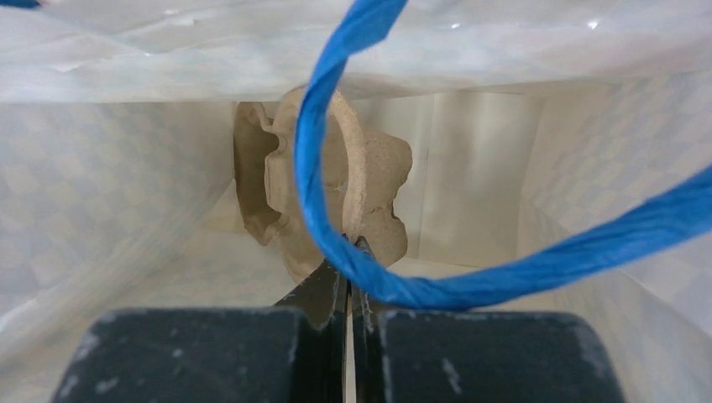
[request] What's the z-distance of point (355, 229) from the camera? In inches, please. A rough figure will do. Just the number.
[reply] 5
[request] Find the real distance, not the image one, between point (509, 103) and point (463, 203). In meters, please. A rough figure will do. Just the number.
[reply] 0.09
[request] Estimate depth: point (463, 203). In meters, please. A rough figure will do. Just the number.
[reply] 0.32
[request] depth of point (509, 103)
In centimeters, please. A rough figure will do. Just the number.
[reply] 30
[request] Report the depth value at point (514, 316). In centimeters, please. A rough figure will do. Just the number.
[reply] 3
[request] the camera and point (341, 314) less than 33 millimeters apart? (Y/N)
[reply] N
